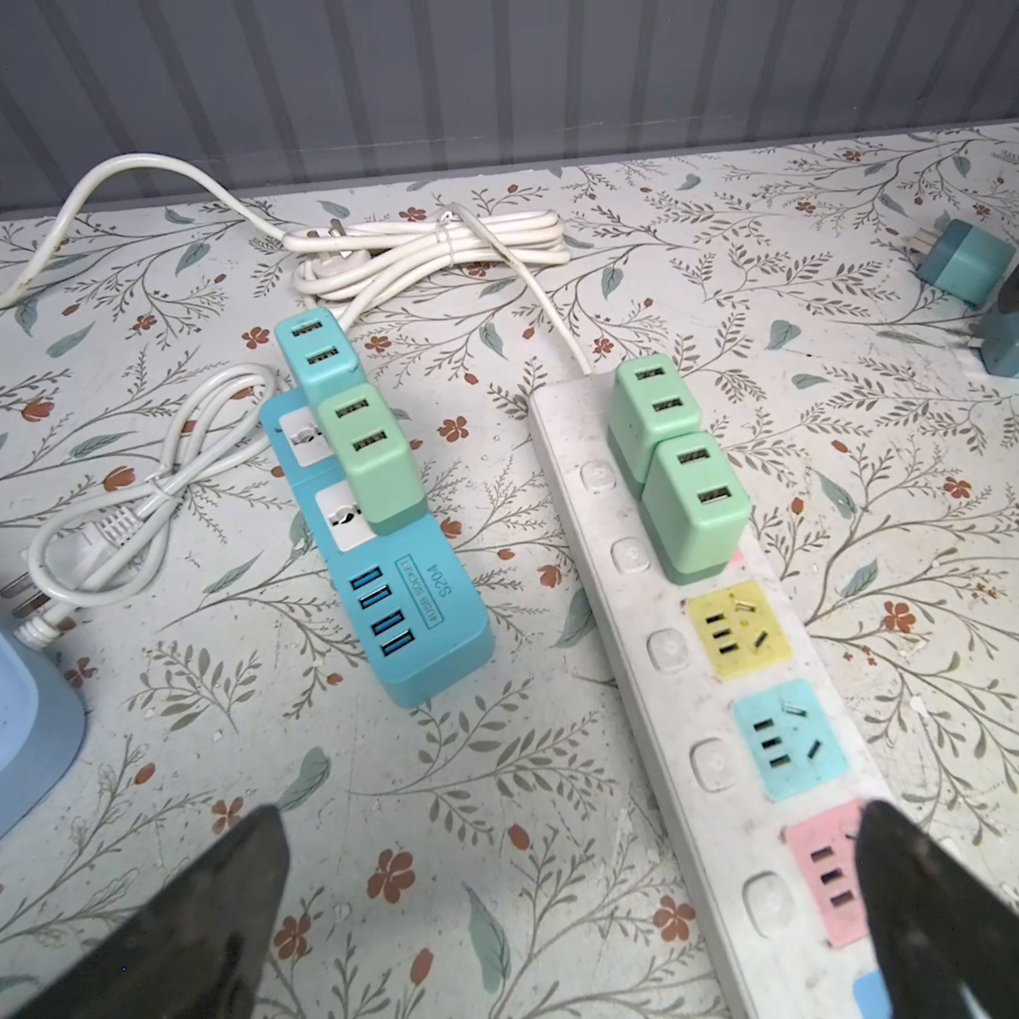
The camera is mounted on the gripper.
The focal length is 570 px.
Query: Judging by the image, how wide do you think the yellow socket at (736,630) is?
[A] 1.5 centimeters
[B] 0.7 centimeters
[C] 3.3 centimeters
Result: [C]
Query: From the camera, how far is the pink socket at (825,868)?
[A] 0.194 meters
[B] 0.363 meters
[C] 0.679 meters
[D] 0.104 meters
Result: [A]
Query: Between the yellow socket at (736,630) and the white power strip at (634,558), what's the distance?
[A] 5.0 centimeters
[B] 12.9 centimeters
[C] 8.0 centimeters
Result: [A]
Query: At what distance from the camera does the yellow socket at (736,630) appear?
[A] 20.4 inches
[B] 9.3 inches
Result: [B]
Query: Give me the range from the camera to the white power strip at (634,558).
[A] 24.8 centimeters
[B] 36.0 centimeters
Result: [A]
